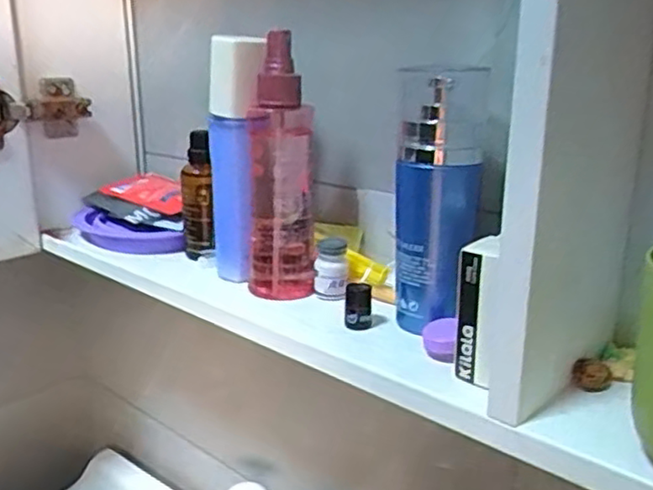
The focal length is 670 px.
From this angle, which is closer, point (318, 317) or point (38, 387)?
point (318, 317)

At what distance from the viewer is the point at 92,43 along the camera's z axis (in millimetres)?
597

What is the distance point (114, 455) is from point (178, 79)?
0.447m

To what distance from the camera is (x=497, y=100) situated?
384 mm

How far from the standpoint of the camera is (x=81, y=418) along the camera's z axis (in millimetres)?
825

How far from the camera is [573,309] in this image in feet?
1.006

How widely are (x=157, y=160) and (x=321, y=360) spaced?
345 mm

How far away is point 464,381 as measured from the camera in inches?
12.72

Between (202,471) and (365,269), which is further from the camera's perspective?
(202,471)

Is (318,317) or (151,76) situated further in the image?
(151,76)

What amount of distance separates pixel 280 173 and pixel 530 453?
212 mm

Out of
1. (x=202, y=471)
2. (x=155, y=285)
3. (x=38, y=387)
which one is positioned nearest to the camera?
(x=155, y=285)

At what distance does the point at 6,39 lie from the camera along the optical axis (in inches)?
21.17

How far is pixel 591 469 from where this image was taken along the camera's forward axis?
0.266 metres

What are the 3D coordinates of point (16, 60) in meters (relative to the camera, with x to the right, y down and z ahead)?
(-0.253, -0.151, 0.547)

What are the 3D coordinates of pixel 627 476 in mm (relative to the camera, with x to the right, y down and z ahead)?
(115, 89, 257)

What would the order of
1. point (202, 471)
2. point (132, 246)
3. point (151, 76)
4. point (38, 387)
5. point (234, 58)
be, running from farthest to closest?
point (38, 387) > point (202, 471) > point (151, 76) > point (132, 246) > point (234, 58)

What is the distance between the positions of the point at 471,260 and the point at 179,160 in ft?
1.238

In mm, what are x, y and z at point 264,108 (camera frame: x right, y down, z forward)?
(-38, -82, 406)

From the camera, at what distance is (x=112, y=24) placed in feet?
1.971

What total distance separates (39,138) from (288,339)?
0.323 m

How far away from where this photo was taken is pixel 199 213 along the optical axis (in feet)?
1.628

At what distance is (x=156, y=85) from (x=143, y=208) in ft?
0.439
